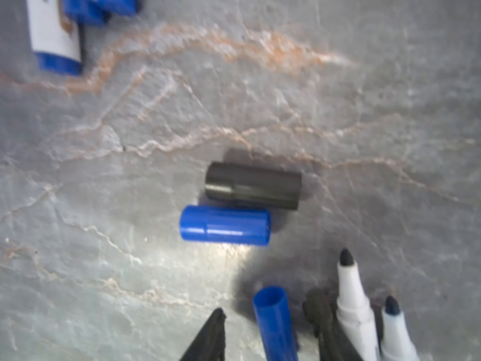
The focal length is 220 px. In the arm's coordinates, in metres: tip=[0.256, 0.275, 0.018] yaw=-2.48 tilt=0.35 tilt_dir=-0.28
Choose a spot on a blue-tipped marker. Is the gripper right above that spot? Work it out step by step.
Blue-tipped marker: at (397, 346)
Where the gripper would land: (268, 321)
Error right in the picture ≈ 0.049 m
Error up in the picture ≈ 0.001 m
Picture right, in the arm's axes = (cos(yaw), sin(yaw)) = (cos(-2.48), sin(-2.48)) = (-0.789, -0.614)
Picture up, in the arm's axes = (-sin(yaw), cos(yaw)) = (0.614, -0.789)
Move = error right · picture right + error up · picture up = 0.049 · (-0.789, -0.614) + 0.001 · (0.614, -0.789) = (-0.038, -0.031) m
New position = tip + move = (0.256, 0.275) + (-0.038, -0.031) = (0.218, 0.244) m
Distance to move = √((-0.038)² + (-0.031)²) = 0.049 m
Lined up (within 0.02 m)? 0.049 ≥ 0.02, so no
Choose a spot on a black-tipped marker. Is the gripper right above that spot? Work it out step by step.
Black-tipped marker: at (353, 304)
Where the gripper would land: (268, 321)
Error right in the picture ≈ 0.033 m
Error up in the picture ≈ 0.015 m
Picture right, in the arm's axes = (cos(yaw), sin(yaw)) = (cos(-2.48), sin(-2.48)) = (-0.789, -0.614)
Picture up, in the arm's axes = (-sin(yaw), cos(yaw)) = (0.614, -0.789)
Move = error right · picture right + error up · picture up = 0.033 · (-0.789, -0.614) + 0.015 · (0.614, -0.789) = (-0.017, -0.032) m
New position = tip + move = (0.256, 0.275) + (-0.017, -0.032) = (0.239, 0.243) m
Distance to move = √((-0.017)² + (-0.032)²) = 0.036 m
Lined up (within 0.02 m)? 0.036 ≥ 0.02, so no
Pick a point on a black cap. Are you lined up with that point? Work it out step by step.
Black cap: at (253, 185)
Where the gripper would land: (268, 321)
Error right in the picture ≈ -0.003 m
Error up in the picture ≈ 0.054 m
Picture right, in the arm's axes = (cos(yaw), sin(yaw)) = (cos(-2.48), sin(-2.48)) = (-0.789, -0.614)
Picture up, in the arm's axes = (-sin(yaw), cos(yaw)) = (0.614, -0.789)
Move = error right · picture right + error up · picture up = -0.003 · (-0.789, -0.614) + 0.054 · (0.614, -0.789) = (0.036, -0.041) m
New position = tip + move = (0.256, 0.275) + (0.036, -0.041) = (0.292, 0.234) m
Distance to move = √(0.036² + (-0.041)²) = 0.055 m
Lined up (within 0.02 m)? 0.055 ≥ 0.02, so no
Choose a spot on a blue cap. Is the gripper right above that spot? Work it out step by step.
Blue cap: at (225, 225)
Where the gripper would land: (268, 321)
Error right in the picture ≈ -0.014 m
Error up in the picture ≈ 0.040 m
Picture right, in the arm's axes = (cos(yaw), sin(yaw)) = (cos(-2.48), sin(-2.48)) = (-0.789, -0.614)
Picture up, in the arm's axes = (-sin(yaw), cos(yaw)) = (0.614, -0.789)
Move = error right · picture right + error up · picture up = -0.014 · (-0.789, -0.614) + 0.040 · (0.614, -0.789) = (0.036, -0.023) m
New position = tip + move = (0.256, 0.275) + (0.036, -0.023) = (0.292, 0.252) m
Distance to move = √(0.036² + (-0.023)²) = 0.043 m
Lined up (within 0.02 m)? 0.043 ≥ 0.02, so no
